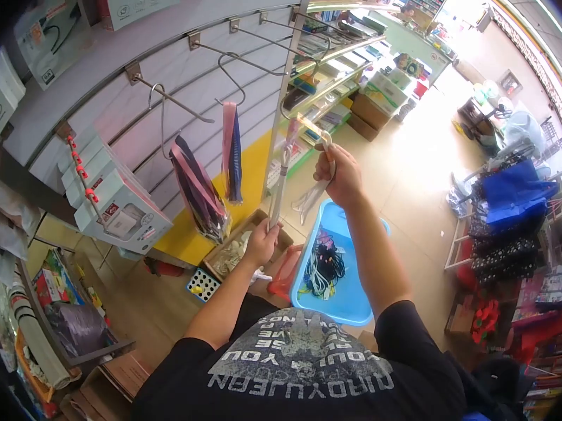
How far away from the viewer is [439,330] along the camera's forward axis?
1.46m

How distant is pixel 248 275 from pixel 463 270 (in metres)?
2.09

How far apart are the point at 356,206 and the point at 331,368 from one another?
268mm

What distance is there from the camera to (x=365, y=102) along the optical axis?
5.422 feet

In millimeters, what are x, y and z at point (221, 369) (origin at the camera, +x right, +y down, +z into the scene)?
(-79, 206, 215)

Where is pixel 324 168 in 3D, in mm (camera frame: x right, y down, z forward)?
(81, -79, 390)

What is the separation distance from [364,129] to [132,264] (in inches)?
97.40

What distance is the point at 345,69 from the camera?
1.11 m

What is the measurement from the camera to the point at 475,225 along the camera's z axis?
1276 millimetres

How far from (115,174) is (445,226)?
2.64 m

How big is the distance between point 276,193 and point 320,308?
90.4 cm

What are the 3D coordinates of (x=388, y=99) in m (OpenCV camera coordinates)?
(0.919, -0.967, 1.515)

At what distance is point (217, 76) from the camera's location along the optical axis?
37.4cm

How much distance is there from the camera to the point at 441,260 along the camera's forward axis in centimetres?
174.6

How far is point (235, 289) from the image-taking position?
1.462ft

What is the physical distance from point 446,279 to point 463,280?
0.23 meters

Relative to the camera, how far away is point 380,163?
1.83 metres

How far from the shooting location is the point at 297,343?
0.31 metres
